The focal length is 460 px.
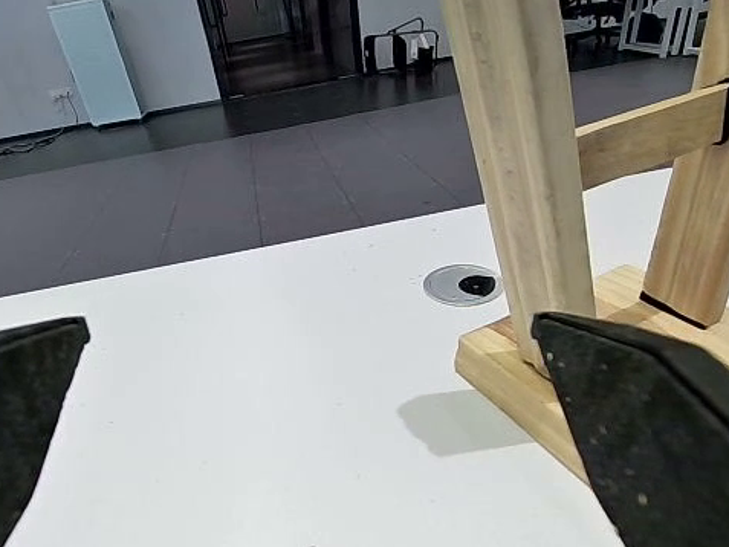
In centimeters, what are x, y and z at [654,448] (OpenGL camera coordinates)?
(4.1, -2.5, -6.5)

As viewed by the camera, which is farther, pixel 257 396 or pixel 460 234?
pixel 460 234

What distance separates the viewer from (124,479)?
24.1 cm

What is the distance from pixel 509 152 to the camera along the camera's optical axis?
0.649ft

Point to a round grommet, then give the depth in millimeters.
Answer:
(462, 284), 387 millimeters

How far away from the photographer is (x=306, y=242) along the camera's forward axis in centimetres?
49.6

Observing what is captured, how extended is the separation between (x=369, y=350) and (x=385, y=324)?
0.032m

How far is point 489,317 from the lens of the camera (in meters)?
0.343

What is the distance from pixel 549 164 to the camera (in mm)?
190

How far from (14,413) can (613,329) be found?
100 millimetres

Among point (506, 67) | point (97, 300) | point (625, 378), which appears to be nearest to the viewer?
point (625, 378)

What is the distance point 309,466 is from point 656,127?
0.232m

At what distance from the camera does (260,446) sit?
0.252 meters

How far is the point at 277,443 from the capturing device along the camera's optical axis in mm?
253

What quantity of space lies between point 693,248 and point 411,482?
8.09 inches

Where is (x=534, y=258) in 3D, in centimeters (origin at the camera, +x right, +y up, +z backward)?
(7.5, 0.6, -21.2)

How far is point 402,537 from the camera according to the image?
0.647 ft

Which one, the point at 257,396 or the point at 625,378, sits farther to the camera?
the point at 257,396
